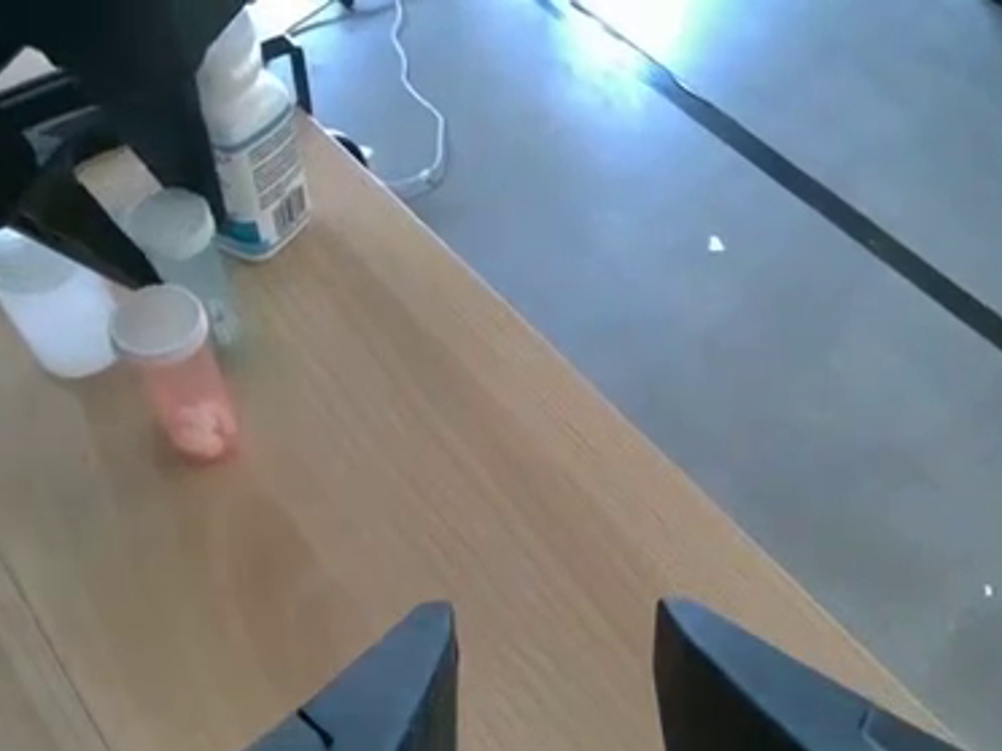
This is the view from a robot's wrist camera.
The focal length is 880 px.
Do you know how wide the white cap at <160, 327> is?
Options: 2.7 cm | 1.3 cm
2.7 cm
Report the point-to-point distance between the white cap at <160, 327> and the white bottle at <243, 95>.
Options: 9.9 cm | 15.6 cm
9.9 cm
